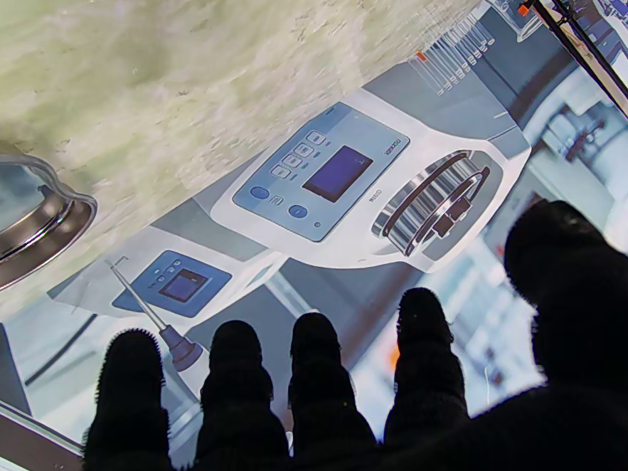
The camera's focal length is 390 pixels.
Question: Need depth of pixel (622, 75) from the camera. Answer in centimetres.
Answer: 129.5

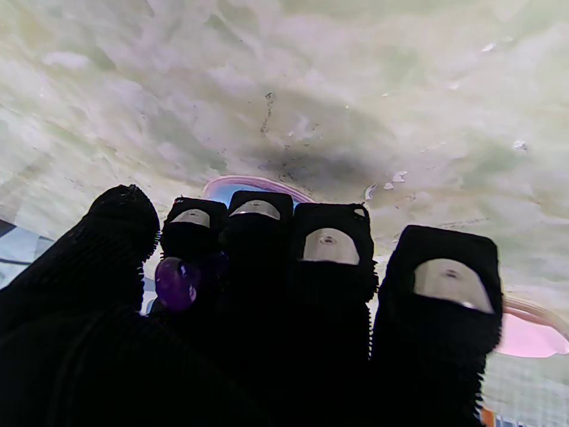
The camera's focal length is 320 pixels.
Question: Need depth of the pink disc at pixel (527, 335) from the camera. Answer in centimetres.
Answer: 21.6

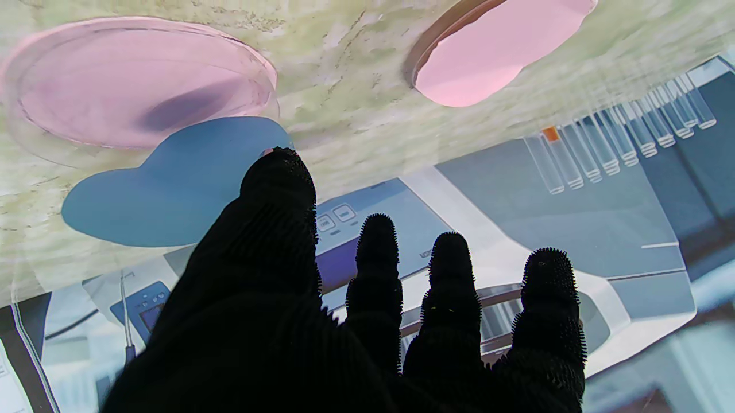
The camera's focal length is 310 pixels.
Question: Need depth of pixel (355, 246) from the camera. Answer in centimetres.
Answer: 52.7

